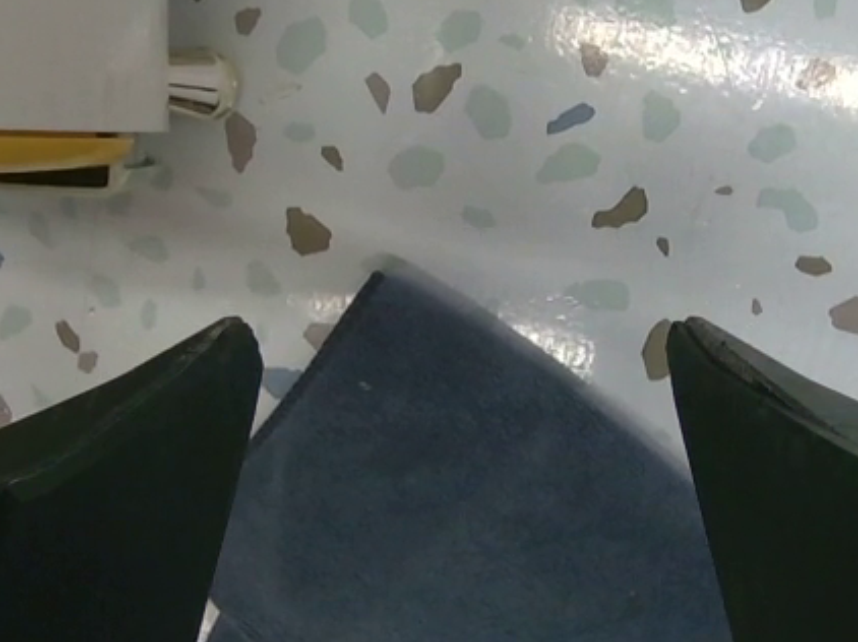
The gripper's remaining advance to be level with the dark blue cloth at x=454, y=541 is 1.4 centimetres.
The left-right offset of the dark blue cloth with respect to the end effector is 0.3 centimetres to the left.
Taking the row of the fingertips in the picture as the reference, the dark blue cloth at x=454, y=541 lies below it.
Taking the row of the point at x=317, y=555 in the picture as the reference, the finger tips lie above it.
